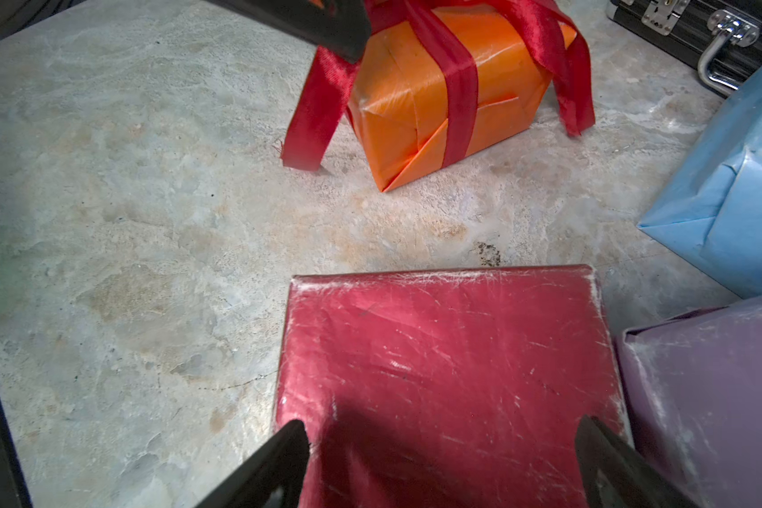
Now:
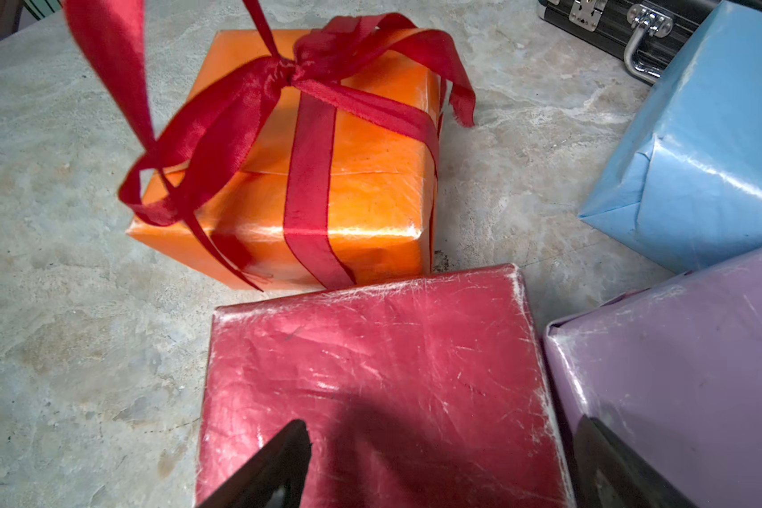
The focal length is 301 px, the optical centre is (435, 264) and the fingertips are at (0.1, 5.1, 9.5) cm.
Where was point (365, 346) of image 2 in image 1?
[438, 330]
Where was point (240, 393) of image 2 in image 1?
[316, 362]
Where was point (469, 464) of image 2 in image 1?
[540, 462]
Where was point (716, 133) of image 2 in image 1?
out of view
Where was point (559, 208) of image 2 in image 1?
[617, 215]
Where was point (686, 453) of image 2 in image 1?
out of view
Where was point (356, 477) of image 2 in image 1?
[425, 458]
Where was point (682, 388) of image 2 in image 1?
out of view
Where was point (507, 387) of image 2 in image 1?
[582, 389]
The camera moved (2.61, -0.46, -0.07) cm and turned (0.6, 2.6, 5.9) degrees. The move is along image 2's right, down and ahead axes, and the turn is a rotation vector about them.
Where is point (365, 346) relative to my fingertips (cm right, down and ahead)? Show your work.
Match in image 1: (438, 330)
Lens distortion: small
Without the rotation = (438, 330) rotated by (-0.6, -2.6, -5.9) degrees = (431, 333)
Shift in x = 431 - 365 = 66 px
Pixels from centre = 431 - 435 = -4 px
Depth = (focal length · move right - pixels from centre · move ahead) / shift = (301 · 2.61 - (-4) · (-0.07)) / 66 = (785.61 - 0.28) / 66 = 785.33 / 66 = 11.9 cm
Right of the camera ≈ -2.8 cm
Down from the camera ≈ 3.0 cm
From the fingertips = (right, down, depth) - fingertips = (-2.8, 3.0, 11.9) - (0.1, 5.1, 9.5) = (-2.9, -2.1, 2.4) cm
Between the fingers? no
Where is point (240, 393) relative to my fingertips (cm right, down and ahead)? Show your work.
Match in image 1: (316, 362)
Lens distortion: small
Without the rotation = (316, 362) rotated by (-0.6, -2.6, -5.9) degrees = (311, 380)
Shift in x = 311 - 240 = 71 px
Pixels from centre = 311 - 435 = -124 px
Depth = (focal length · move right - pixels from centre · move ahead) / shift = (301 · 2.61 - (-124) · (-0.07)) / 71 = (785.61 - 8.68) / 71 = 776.93 / 71 = 10.9 cm
Right of the camera ≈ -7.1 cm
Down from the camera ≈ 4.4 cm
From the fingertips = (right, down, depth) - fingertips = (-7.1, 4.4, 10.9) - (0.1, 5.1, 9.5) = (-7.2, -0.7, 1.4) cm
Between the fingers? no
